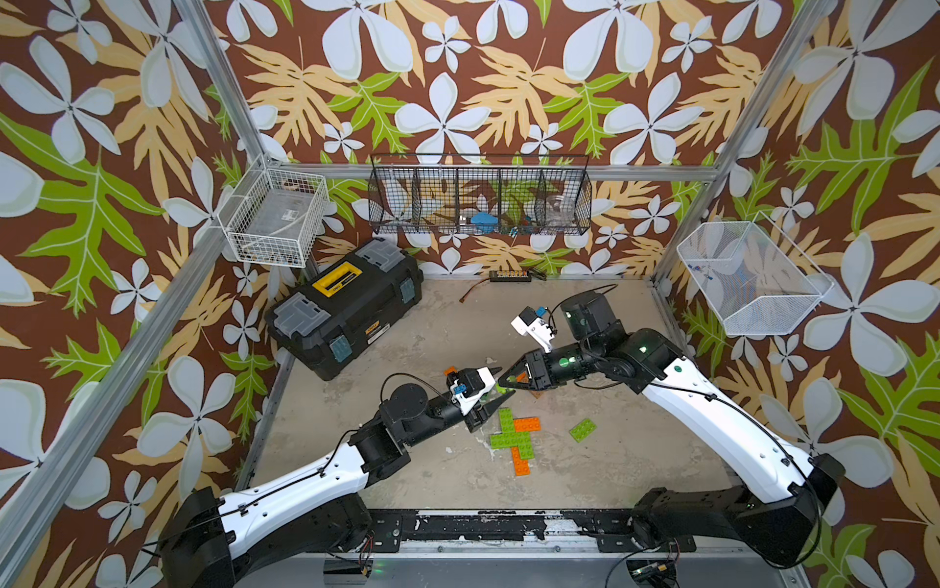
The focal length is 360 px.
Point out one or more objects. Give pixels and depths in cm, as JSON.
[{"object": "orange lego brick long", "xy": [522, 467], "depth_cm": 84.3}, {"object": "lime lego brick", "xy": [582, 430], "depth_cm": 90.1}, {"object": "black power strip", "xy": [494, 277], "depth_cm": 122.5}, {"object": "black toolbox yellow handle", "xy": [320, 326], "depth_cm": 87.8}, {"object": "black base rail", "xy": [609, 531], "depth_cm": 75.7}, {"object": "black wire basket", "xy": [443, 193], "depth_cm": 100.2}]
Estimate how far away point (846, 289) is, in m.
0.626
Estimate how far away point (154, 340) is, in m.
0.589
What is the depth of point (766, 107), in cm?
81.9
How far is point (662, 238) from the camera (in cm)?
115.4
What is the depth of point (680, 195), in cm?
102.8
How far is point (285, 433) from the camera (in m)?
0.900
